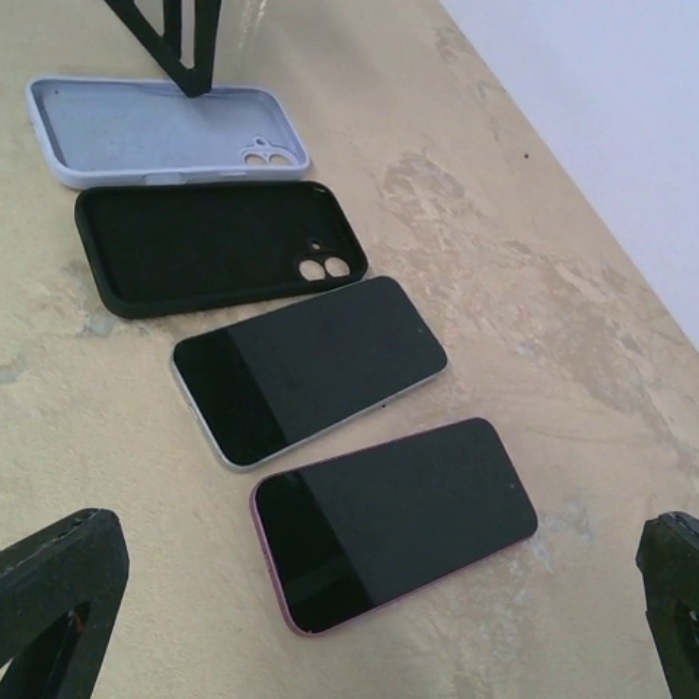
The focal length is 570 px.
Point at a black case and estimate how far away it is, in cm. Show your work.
Pixel: (175, 248)
Endpoints: (87, 254), (357, 240)
Apparent size = sqrt((357 - 87)**2 + (254 - 240)**2) = 270 px
Actual size ~ 15.5 cm
Distance from the camera = focal length * actual size / apparent size = 570 * 15.5 / 270 = 32.7 cm
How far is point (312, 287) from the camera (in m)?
0.326
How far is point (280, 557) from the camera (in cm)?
24.5
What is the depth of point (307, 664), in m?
0.234
